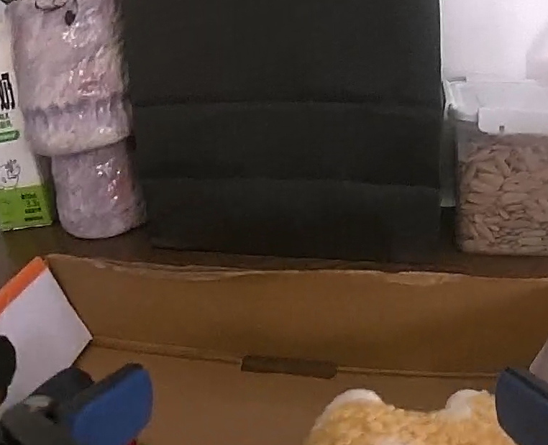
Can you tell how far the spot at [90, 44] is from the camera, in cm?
43.1 cm
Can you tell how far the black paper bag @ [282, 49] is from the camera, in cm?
38.6 cm
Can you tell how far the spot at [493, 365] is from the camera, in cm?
28.4 cm
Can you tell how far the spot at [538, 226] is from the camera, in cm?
38.9 cm
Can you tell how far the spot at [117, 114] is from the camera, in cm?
46.5 cm
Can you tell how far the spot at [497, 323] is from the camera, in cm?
27.0 cm
